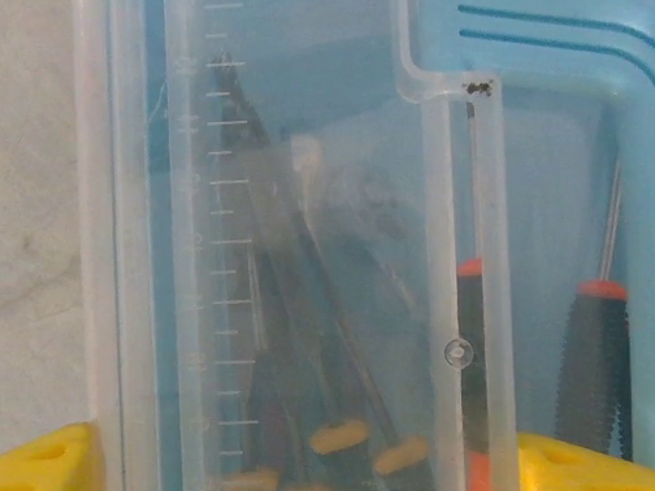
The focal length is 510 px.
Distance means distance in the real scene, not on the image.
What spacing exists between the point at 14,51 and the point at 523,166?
7.63 inches

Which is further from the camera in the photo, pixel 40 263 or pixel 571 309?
pixel 40 263

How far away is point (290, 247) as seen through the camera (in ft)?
0.374

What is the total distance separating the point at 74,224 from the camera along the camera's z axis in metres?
0.196

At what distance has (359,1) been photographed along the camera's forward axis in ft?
0.442

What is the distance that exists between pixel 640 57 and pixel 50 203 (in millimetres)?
197

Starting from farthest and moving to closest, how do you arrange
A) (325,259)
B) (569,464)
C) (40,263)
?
1. (40,263)
2. (325,259)
3. (569,464)

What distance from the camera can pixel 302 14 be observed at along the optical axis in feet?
0.436

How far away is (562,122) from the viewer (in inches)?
5.32

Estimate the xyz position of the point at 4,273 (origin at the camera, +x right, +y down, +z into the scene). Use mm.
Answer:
(-128, 11, 195)

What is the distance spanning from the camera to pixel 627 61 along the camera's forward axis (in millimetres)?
117

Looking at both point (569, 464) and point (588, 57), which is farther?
point (588, 57)

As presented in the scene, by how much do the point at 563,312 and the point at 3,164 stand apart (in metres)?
0.205

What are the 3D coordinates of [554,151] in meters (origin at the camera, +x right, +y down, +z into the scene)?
(0.059, -0.024, 0.135)

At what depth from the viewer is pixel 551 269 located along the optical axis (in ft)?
0.433

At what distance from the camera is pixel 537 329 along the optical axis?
5.05 inches

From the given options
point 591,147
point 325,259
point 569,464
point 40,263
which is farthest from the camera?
point 40,263

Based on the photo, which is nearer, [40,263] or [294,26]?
[294,26]

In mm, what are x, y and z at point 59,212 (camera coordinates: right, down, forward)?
(-105, -13, 196)

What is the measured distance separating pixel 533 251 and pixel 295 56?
0.078 metres

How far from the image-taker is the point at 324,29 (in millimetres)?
133

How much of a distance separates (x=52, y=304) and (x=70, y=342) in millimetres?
17
